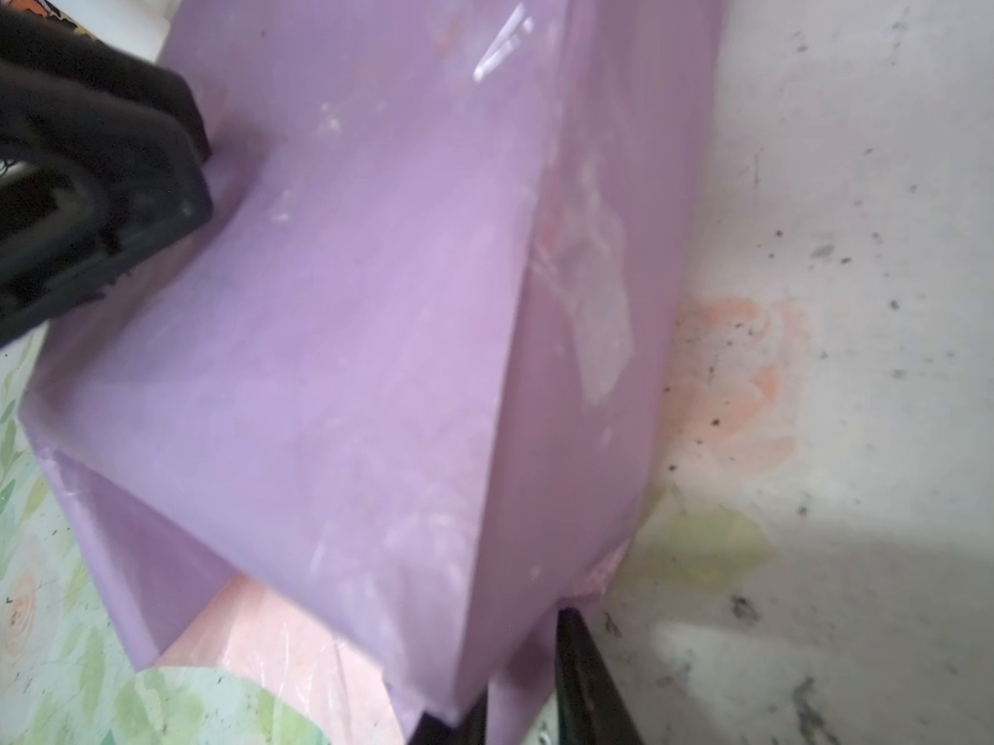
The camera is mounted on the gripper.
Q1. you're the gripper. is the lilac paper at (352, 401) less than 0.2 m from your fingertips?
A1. yes

